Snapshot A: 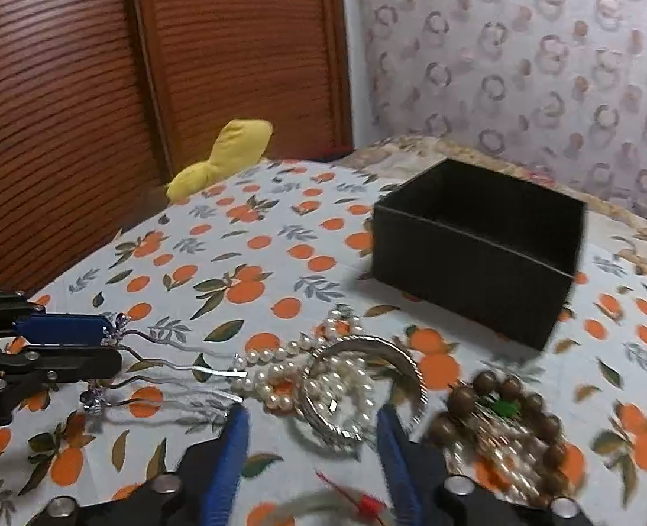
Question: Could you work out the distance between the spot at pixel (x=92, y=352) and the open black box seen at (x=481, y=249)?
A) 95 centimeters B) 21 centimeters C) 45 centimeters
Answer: B) 21 centimeters

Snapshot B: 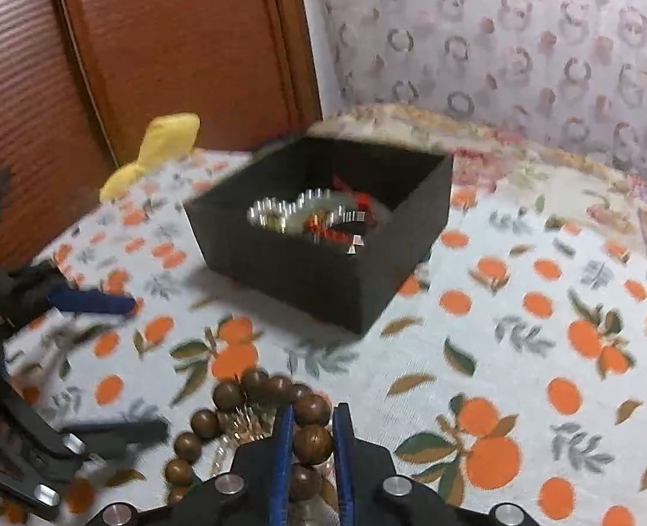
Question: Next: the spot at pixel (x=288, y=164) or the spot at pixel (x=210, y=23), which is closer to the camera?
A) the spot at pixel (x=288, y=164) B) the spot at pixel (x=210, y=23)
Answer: A) the spot at pixel (x=288, y=164)

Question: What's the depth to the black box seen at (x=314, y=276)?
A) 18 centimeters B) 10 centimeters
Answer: A) 18 centimeters

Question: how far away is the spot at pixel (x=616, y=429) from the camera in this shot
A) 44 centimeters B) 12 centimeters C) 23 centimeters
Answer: B) 12 centimeters

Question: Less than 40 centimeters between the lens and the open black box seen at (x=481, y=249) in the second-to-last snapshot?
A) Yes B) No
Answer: A) Yes

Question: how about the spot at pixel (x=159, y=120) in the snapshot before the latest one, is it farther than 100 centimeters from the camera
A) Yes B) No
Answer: B) No

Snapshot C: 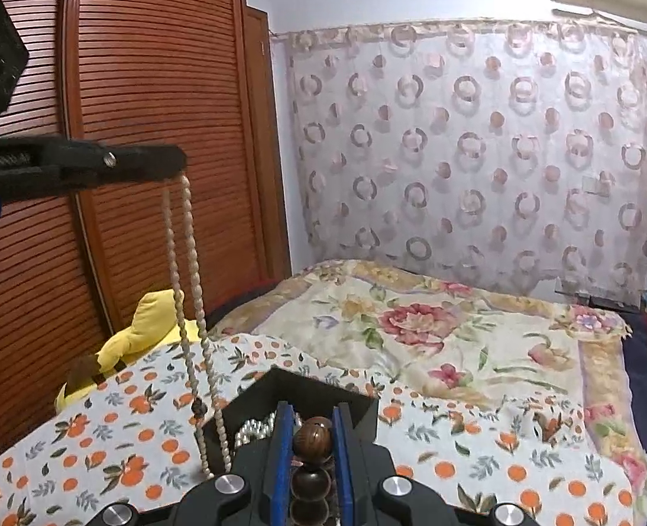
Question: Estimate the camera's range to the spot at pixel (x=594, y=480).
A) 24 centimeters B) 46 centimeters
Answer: A) 24 centimeters

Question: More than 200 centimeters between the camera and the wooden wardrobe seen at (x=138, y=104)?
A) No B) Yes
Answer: A) No

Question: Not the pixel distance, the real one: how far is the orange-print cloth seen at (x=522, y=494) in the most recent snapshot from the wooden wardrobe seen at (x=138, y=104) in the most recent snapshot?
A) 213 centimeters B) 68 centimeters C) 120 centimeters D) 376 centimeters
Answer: C) 120 centimeters

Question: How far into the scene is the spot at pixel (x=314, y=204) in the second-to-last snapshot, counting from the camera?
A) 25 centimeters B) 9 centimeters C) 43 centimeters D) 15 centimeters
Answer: A) 25 centimeters

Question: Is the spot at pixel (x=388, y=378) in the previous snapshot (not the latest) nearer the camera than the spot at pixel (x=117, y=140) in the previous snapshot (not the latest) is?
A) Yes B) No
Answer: A) Yes

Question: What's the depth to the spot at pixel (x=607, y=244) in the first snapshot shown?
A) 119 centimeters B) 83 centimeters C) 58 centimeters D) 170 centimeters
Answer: B) 83 centimeters

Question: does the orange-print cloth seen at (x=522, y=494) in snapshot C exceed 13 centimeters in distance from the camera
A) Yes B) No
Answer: A) Yes

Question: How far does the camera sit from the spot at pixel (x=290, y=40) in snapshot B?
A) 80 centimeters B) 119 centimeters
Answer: B) 119 centimeters

